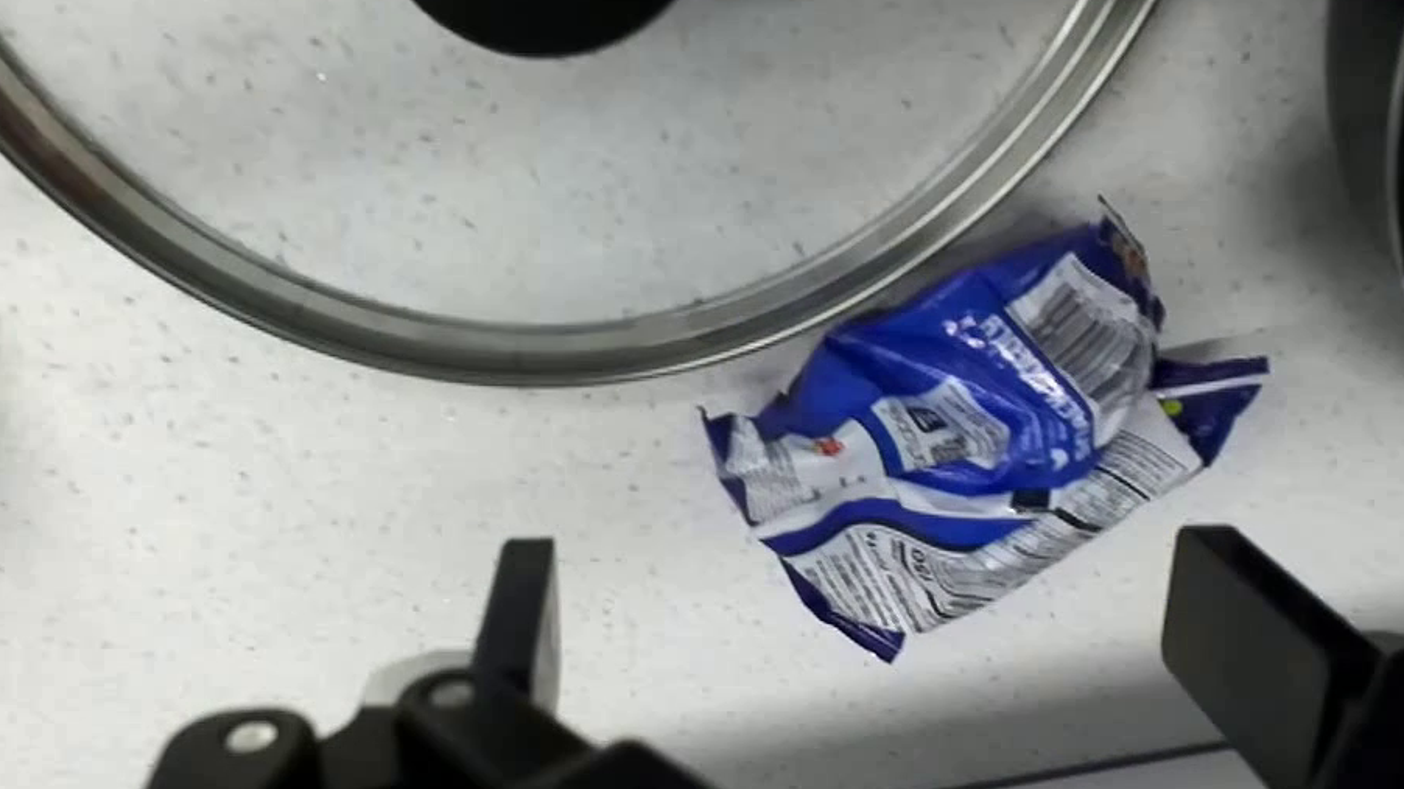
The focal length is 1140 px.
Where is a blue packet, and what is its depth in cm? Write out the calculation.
Location: (967, 448)
Opposite edges: (915, 296), (1074, 549)
Size in the image = √((1074 - 915)² + (549 - 296)²) = 299 px
Physical size ≈ 8.3 cm
Depth = focal length × physical size / size in the image = 1140 × 8.3 / 299 = 31.6 cm
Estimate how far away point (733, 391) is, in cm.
33.0
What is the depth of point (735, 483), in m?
0.307
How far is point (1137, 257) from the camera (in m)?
0.260
